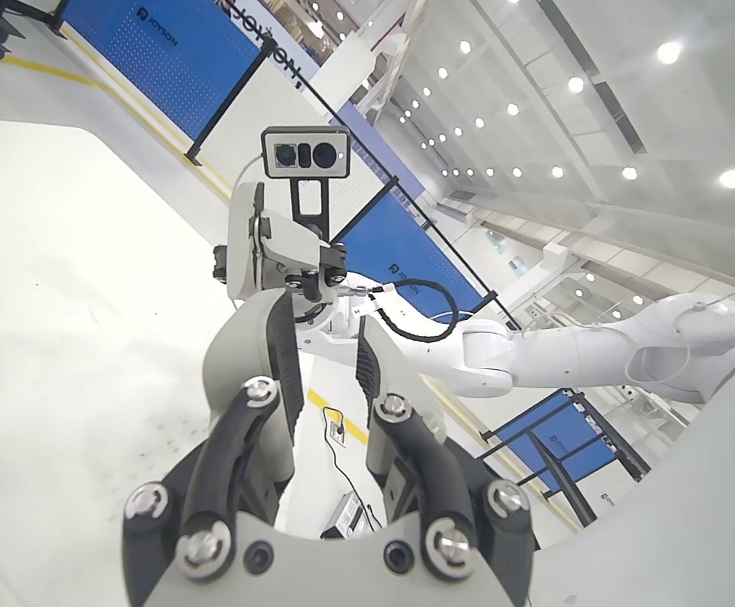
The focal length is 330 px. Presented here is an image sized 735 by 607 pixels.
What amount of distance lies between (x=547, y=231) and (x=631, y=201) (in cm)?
140.6

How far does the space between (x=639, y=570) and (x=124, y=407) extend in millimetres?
500

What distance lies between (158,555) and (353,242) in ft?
10.535

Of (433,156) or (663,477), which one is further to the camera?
(433,156)

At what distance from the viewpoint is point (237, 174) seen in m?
2.923

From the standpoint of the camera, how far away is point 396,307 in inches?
12.32

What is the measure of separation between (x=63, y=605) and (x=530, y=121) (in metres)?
6.950

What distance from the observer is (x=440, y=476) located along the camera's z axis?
0.231 ft

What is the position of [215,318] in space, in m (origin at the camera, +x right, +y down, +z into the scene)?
(-0.237, 0.023, 0.497)

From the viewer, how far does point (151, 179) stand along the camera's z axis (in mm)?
2182

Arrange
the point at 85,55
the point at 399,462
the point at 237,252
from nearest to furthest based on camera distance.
the point at 399,462 < the point at 237,252 < the point at 85,55

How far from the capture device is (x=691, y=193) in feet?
14.506

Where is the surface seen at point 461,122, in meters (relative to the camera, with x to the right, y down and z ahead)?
(1.816, -3.495, 6.767)

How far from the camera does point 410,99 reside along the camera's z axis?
266.95 inches

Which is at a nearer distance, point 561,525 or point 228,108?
point 228,108

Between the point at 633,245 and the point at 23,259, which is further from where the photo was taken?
the point at 633,245

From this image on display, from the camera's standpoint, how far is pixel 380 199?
306.3 centimetres

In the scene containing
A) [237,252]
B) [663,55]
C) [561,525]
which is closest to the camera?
[237,252]

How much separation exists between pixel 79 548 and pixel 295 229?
0.263 metres

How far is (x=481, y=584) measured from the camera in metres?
0.055

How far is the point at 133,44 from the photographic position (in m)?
2.499

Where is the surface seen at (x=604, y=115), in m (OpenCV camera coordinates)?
(3.185, -2.525, 4.692)

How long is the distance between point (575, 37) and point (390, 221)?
11.662 feet
